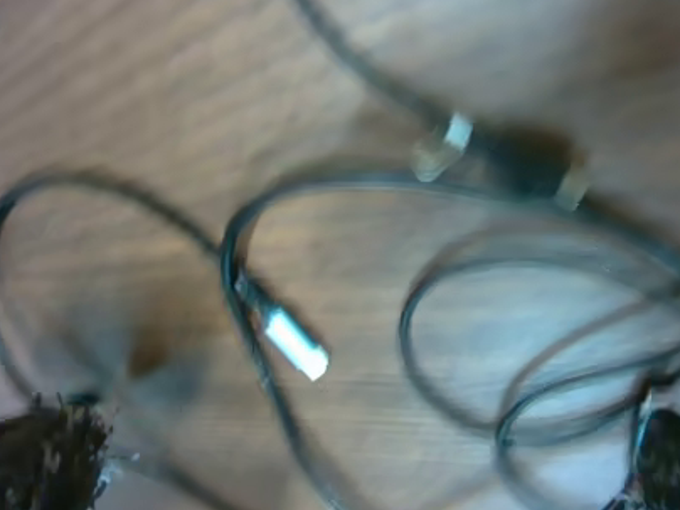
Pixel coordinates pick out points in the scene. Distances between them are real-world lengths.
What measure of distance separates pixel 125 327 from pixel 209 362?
0.140ft

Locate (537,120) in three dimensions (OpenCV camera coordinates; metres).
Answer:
(0.054, -0.037, 0.143)

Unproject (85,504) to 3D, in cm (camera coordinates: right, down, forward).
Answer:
(-4.1, 4.1, 9.3)

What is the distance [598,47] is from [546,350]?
9.5 centimetres

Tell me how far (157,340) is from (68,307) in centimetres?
4.8

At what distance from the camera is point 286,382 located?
0.749ft

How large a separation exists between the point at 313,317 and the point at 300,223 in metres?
0.039

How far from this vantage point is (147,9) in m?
0.172

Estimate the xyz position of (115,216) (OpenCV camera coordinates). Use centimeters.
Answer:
(-8.7, -1.5, 21.9)

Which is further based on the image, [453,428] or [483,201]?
[453,428]

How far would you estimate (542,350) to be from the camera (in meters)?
0.176

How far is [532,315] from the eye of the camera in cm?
17.2

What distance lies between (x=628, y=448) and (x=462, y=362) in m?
0.063

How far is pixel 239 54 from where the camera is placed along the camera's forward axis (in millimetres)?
167

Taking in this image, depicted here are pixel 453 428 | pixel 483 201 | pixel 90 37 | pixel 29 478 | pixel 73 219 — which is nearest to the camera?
pixel 29 478

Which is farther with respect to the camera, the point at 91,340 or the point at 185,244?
the point at 91,340

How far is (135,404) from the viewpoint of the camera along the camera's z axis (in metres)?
0.275

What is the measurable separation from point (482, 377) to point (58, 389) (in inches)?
8.76

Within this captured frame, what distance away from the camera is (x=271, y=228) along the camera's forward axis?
0.635ft

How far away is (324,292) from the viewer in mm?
199

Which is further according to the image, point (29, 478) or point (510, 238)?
point (510, 238)

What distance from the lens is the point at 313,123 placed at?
169 mm

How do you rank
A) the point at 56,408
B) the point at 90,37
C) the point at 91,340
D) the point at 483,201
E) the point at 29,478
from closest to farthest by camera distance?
the point at 29,478, the point at 483,201, the point at 90,37, the point at 91,340, the point at 56,408
